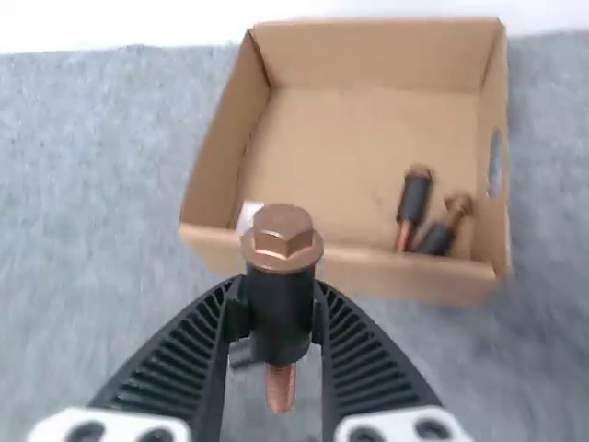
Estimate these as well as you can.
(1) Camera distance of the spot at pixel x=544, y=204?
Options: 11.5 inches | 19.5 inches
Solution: 11.5 inches
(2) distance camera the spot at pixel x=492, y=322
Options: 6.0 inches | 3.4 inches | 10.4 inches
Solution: 10.4 inches
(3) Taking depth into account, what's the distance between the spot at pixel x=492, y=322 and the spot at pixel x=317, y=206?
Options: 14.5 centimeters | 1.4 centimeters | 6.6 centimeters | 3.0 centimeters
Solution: 14.5 centimeters
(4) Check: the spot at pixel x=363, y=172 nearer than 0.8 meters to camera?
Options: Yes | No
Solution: Yes
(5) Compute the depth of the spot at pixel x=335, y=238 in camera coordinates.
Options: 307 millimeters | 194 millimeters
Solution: 307 millimeters
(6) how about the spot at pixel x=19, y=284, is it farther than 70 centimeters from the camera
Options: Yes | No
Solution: No
